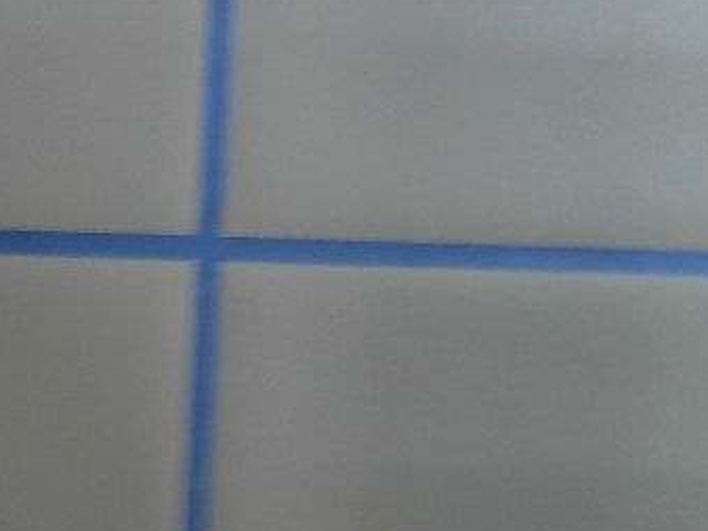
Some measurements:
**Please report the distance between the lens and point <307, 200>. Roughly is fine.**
38 centimeters

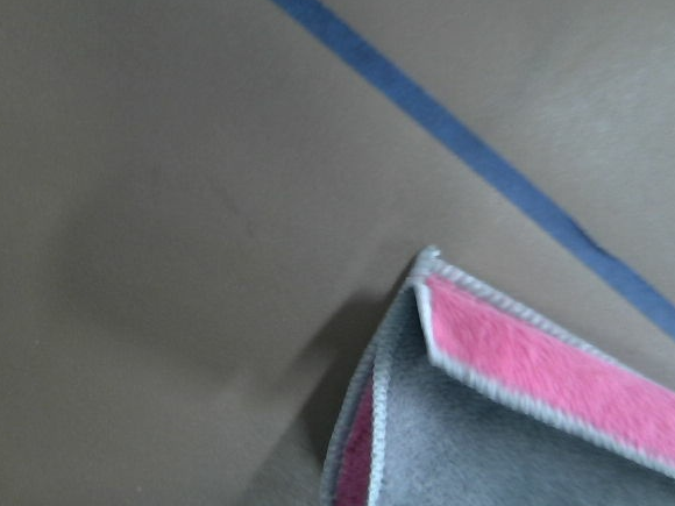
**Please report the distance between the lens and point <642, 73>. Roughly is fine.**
19 centimeters

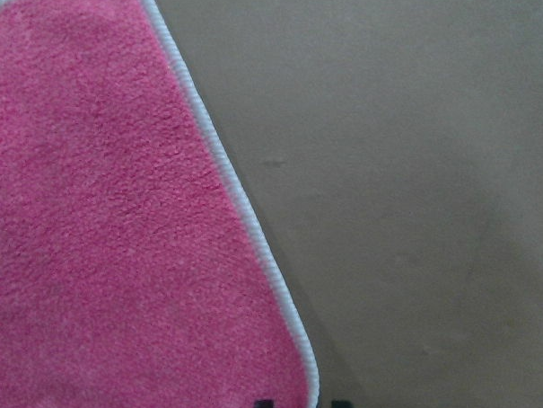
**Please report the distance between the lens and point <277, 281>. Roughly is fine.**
17 centimeters

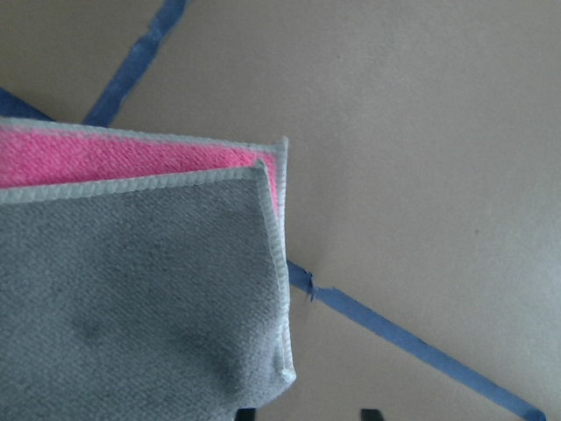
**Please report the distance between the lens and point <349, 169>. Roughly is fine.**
22 centimeters

